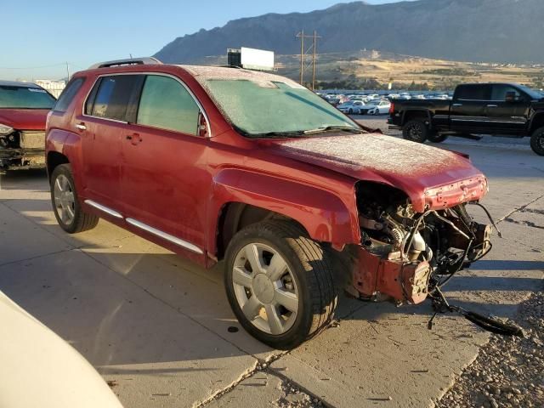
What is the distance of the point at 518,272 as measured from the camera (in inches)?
174

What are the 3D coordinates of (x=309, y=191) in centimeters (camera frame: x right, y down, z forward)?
(22, -7, 270)

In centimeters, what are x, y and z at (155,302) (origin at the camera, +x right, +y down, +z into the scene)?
(-91, 77, 361)

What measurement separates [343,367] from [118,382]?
1335 millimetres

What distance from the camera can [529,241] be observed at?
5309 mm

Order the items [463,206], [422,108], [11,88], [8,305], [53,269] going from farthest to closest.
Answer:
[422,108], [11,88], [53,269], [463,206], [8,305]

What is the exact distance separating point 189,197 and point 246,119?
0.71 m

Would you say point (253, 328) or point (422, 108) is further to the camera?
point (422, 108)

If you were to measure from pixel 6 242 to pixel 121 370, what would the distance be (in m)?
2.97

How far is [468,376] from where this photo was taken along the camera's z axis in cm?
278

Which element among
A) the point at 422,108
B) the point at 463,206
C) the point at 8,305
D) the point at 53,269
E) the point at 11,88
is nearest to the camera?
the point at 8,305

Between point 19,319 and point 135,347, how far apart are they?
1.44 metres

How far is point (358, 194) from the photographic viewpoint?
9.64ft

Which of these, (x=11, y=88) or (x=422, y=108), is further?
(x=422, y=108)

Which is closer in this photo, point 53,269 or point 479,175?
point 479,175

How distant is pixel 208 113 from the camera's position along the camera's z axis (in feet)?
10.9

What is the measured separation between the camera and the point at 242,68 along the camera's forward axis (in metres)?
4.65

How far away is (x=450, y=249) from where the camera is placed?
3992mm

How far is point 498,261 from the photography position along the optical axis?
15.4 ft

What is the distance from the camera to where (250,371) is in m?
2.78

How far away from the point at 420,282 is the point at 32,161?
7.45m

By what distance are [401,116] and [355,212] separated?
1405 cm

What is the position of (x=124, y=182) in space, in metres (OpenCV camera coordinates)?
(-1.30, -0.19, 4.05)
